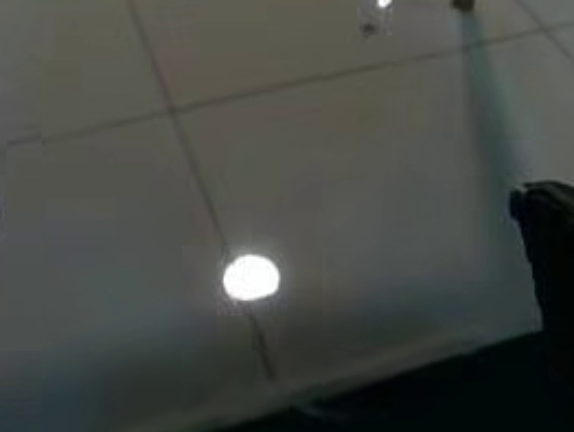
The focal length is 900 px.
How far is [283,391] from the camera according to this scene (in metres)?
0.931

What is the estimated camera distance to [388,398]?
0.932 meters

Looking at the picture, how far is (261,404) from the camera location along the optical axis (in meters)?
0.921

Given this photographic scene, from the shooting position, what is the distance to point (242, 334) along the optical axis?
38.33 inches

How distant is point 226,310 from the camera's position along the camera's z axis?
991 mm

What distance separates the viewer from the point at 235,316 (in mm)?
985

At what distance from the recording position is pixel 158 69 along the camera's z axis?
122.6 centimetres
